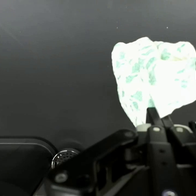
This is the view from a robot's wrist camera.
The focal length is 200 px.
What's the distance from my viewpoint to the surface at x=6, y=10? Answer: 19.9 in
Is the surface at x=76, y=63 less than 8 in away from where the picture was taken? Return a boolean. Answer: false
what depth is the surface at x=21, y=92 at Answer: 21.5 in
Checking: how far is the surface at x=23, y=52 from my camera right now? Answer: 20.5 in
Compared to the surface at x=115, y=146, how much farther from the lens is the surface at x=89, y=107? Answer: 16.8 in
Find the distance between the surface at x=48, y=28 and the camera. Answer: 19.8 in
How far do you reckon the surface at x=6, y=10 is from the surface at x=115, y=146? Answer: 20.2 in
